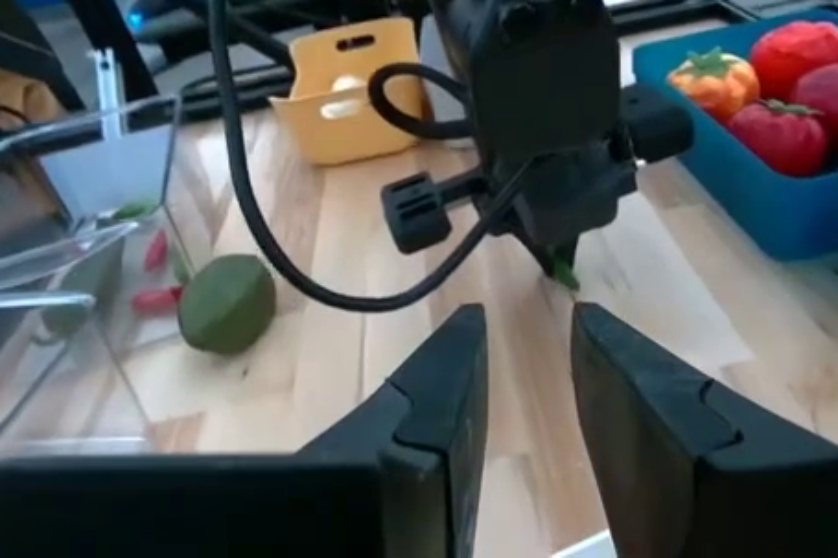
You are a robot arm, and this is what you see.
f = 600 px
The side offset from the fingertips to the red chili located at (159, 247) works out to 20.8 centimeters to the left.
Depth-wise, along the approach, the red chili located at (159, 247) lies in front of the fingers by 24.8 centimeters.
